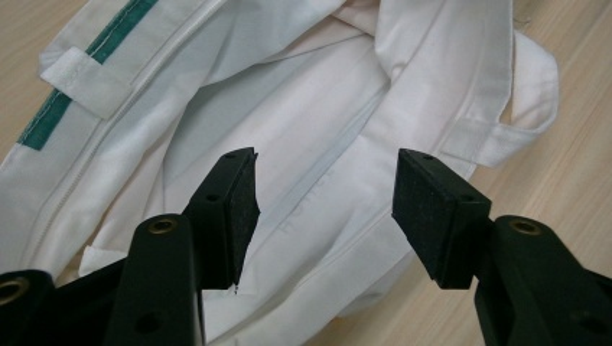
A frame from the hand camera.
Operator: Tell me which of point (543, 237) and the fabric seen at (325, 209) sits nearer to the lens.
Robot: point (543, 237)
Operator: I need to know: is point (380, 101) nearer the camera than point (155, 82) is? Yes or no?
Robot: no
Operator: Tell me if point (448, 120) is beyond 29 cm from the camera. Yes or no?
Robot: no
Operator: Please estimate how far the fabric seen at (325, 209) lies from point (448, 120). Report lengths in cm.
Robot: 9.4 cm
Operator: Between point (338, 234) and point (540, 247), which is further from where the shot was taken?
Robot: point (338, 234)
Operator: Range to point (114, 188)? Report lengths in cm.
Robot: 18.2 cm
